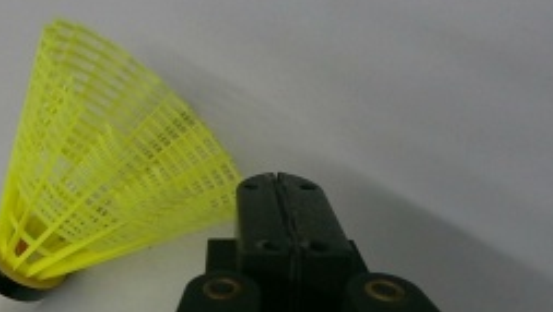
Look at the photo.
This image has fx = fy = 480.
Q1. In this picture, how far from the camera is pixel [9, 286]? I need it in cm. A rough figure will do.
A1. About 11 cm.

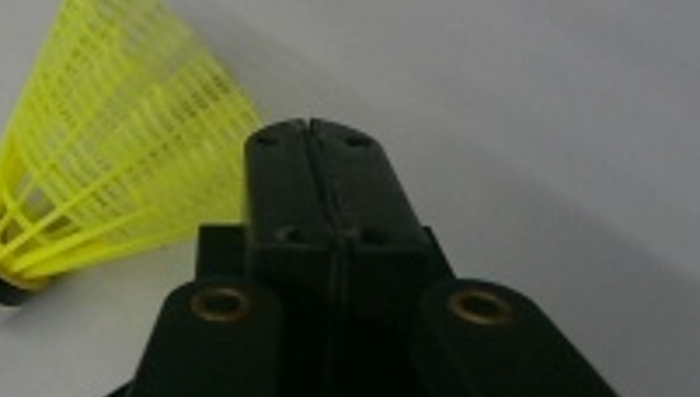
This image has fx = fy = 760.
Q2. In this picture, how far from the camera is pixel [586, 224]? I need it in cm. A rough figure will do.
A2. About 16 cm.

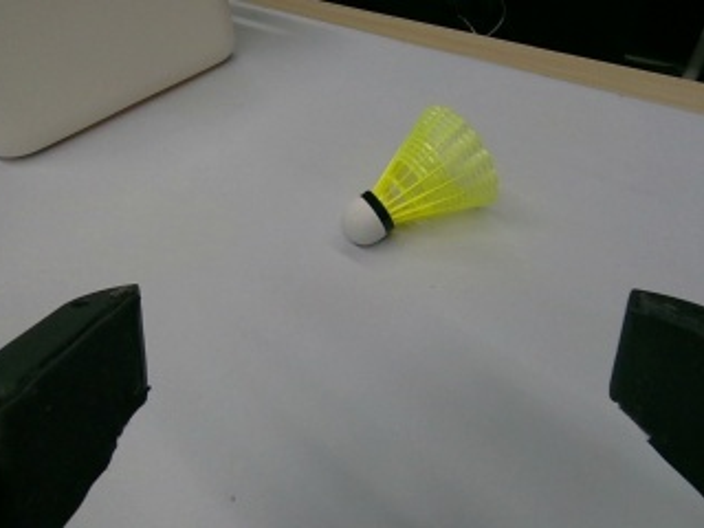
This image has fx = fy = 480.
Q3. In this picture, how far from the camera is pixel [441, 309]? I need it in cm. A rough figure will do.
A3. About 23 cm.

